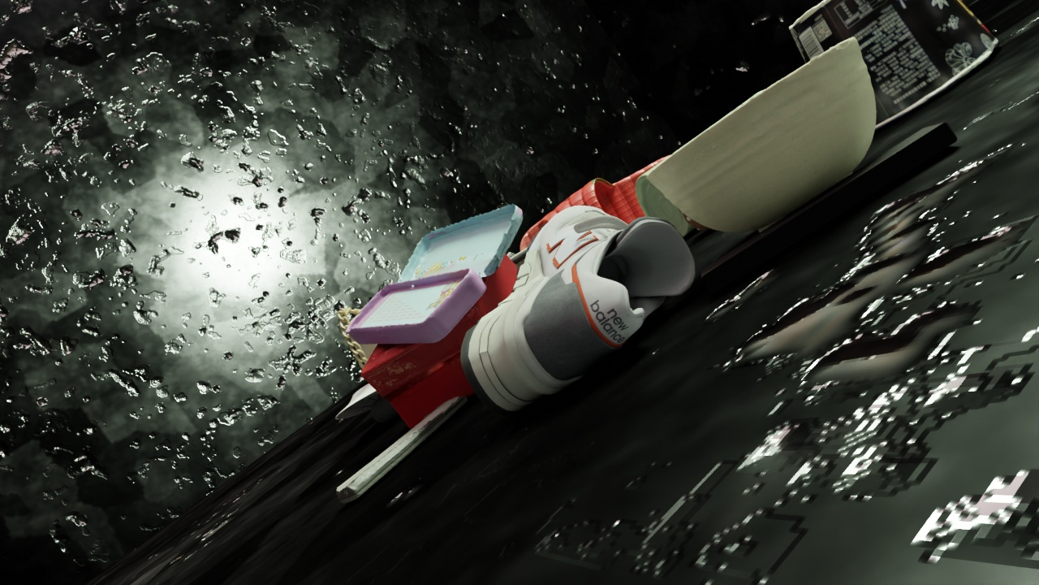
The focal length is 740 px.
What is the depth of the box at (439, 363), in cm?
73.2
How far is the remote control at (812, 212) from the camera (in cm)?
42.5
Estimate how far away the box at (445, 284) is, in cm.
71.9
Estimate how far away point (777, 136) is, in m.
0.446
